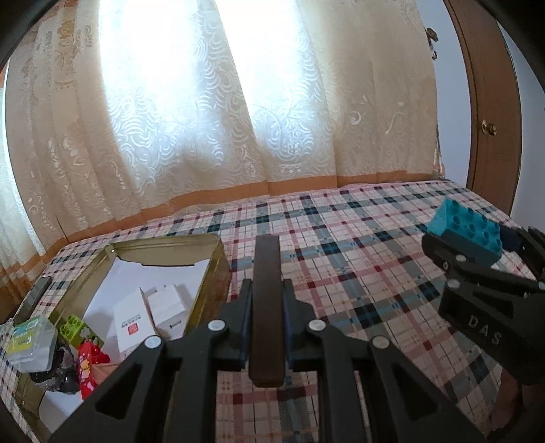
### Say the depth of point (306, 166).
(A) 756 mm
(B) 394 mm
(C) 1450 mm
B

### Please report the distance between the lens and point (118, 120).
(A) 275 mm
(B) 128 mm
A

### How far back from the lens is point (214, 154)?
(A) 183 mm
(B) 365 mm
B

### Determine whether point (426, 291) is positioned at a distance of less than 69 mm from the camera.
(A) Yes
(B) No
B

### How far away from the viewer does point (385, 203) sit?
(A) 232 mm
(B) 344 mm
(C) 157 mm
B

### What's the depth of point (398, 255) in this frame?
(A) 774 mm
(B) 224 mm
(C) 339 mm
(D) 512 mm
B

